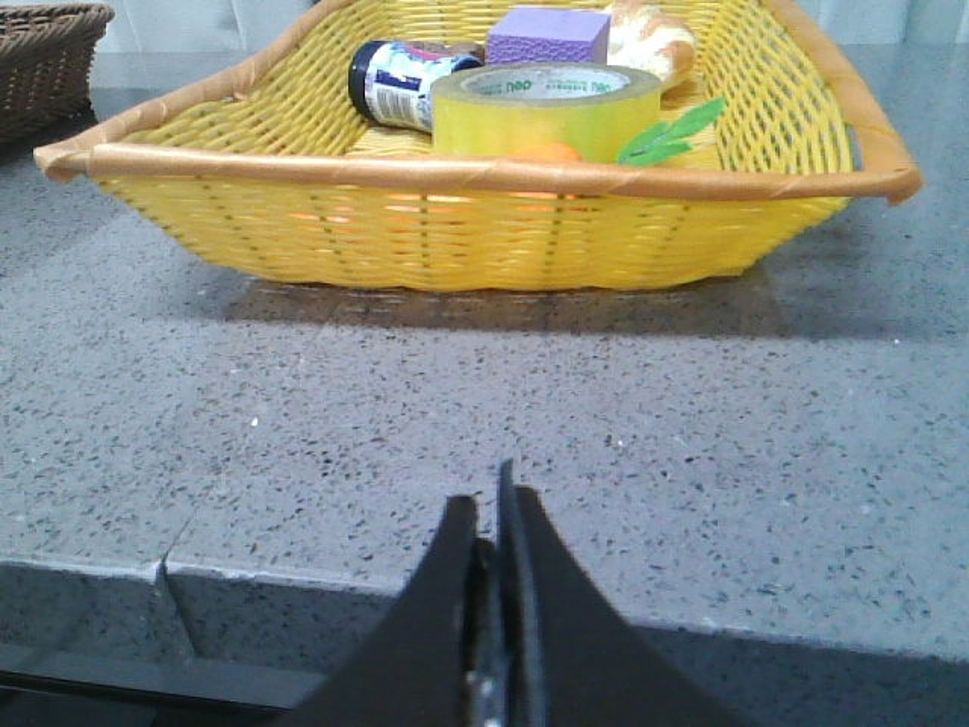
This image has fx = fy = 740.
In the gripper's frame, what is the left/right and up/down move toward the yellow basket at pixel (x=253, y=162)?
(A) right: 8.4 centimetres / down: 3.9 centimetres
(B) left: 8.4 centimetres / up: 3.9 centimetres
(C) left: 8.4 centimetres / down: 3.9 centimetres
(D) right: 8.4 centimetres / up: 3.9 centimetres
B
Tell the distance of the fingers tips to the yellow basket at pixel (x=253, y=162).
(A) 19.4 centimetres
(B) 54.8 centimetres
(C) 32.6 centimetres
A
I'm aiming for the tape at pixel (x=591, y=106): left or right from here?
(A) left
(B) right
B
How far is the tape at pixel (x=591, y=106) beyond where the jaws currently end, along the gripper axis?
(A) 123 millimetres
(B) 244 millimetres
B
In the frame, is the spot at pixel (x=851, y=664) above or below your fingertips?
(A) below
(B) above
A
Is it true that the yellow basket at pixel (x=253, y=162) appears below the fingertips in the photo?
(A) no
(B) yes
A
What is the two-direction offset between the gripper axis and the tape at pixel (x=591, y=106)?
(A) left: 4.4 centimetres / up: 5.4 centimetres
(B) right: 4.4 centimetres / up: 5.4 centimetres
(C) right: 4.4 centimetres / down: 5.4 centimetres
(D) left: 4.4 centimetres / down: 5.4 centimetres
B
